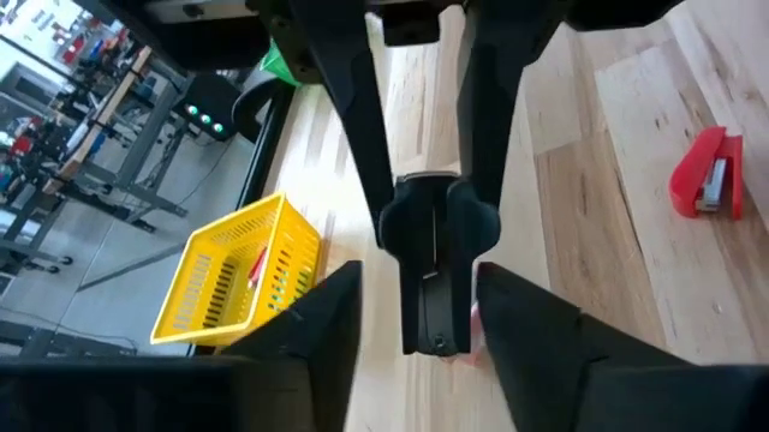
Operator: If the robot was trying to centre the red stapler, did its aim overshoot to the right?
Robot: no
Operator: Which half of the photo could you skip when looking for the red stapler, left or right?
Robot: left
